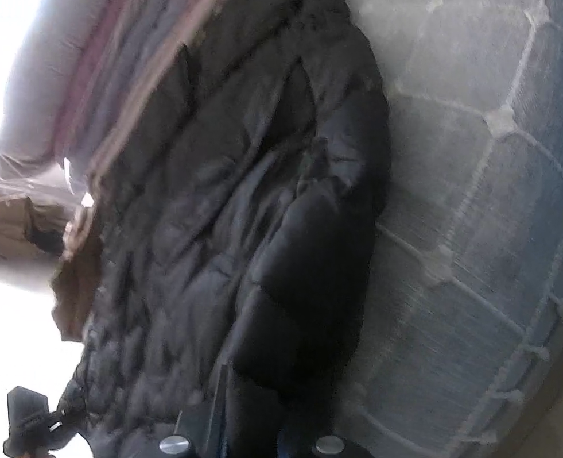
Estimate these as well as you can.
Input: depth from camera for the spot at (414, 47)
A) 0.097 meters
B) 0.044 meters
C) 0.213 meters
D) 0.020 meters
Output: C
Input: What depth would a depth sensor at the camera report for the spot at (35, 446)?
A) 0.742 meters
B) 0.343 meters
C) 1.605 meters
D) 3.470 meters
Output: B
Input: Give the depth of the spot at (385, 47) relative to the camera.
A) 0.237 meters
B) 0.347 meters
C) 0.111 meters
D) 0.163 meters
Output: A
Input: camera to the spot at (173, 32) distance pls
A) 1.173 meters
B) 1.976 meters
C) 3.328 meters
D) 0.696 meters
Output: D
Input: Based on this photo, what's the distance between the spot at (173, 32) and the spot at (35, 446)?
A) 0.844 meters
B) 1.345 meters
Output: A
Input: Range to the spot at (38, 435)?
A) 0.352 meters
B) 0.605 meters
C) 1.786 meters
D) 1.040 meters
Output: A
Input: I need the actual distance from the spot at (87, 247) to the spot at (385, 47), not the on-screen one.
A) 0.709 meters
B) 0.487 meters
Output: A
